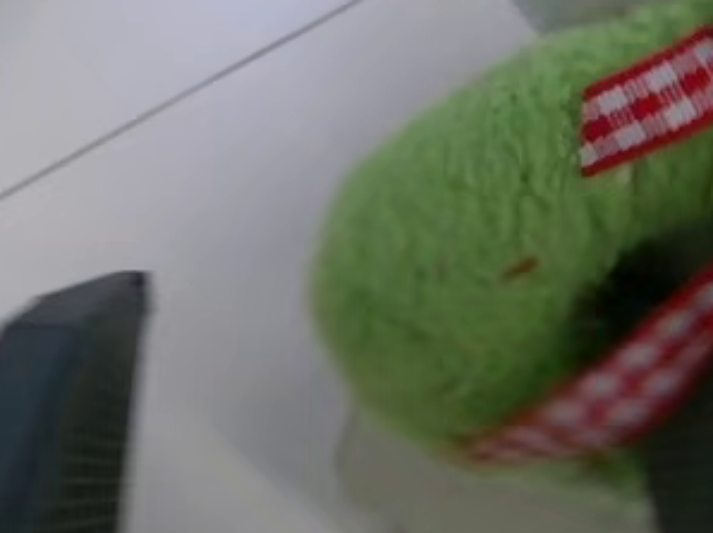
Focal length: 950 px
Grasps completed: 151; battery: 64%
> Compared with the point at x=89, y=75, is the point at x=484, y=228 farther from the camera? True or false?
false
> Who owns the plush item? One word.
Unknown
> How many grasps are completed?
151 grasps
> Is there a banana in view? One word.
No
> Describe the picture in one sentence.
A fuzzy green plush object with red-and-white checked ribbon is near dark gripper fingers, above a pale surface with a thin dark line.
